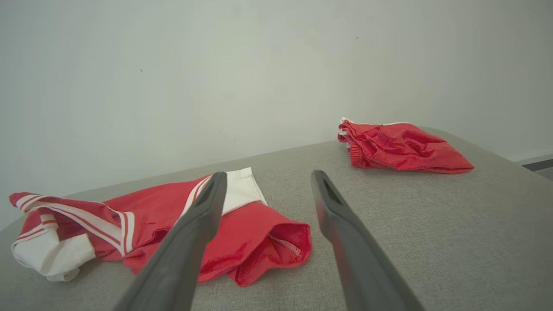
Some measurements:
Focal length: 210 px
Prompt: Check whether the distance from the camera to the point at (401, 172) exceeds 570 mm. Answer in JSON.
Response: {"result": false}

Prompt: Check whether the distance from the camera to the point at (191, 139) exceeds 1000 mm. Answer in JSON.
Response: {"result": false}

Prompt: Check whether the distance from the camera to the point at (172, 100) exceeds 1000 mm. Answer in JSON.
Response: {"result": false}

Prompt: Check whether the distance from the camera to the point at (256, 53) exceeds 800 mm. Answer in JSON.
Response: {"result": false}

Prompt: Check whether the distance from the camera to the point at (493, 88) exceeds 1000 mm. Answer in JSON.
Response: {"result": false}

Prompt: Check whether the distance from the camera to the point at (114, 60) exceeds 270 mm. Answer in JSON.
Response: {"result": true}

